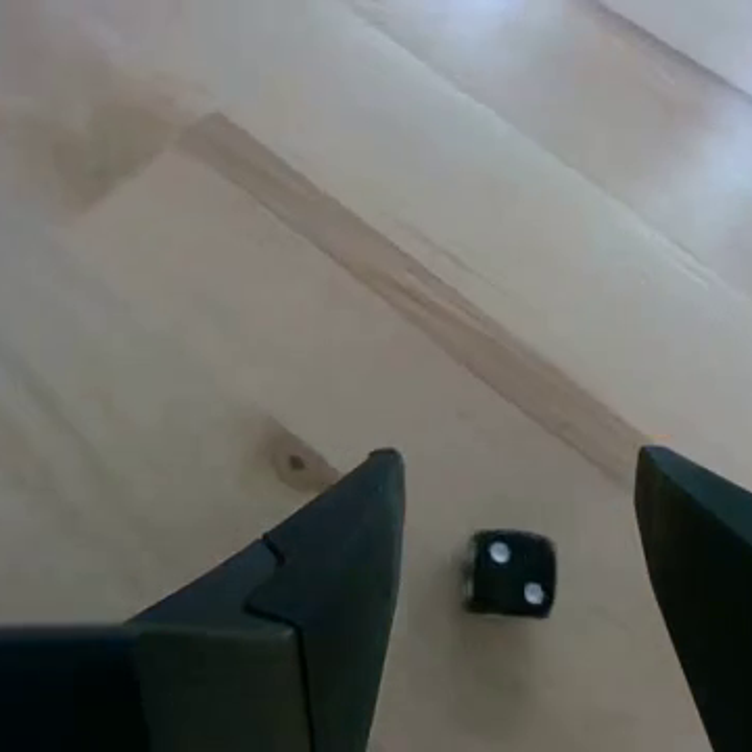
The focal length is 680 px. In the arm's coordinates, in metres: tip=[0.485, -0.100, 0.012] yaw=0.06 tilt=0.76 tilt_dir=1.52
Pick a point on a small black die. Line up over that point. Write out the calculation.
Small black die: pixel (512, 573)
Where the gripper would land: (517, 510)
Offset right in the image ≈ -0.003 m
Offset up in the image ≈ -0.013 m
Image right, in the arm's axes = (cos(yaw), sin(yaw)) = (cos(0.06), sin(0.06)) = (0.998, 0.060)
Image up, in the arm's axes = (-sin(yaw), cos(yaw)) = (-0.060, 0.998)
Move = offset right * image right + offset up * image up = -0.003 * (0.998, 0.060) + (-0.013) * (-0.060, 0.998) = (-0.002, -0.013) m
Target = tip + move = (0.485, -0.100) + (-0.002, -0.013) = (0.483, -0.113) m
Distance to move = sqrt((-0.002)^2 + (-0.013)^2) = 0.013 m
Lined up before the move (within 0.02 m)? 0.013 < 0.02, so yes
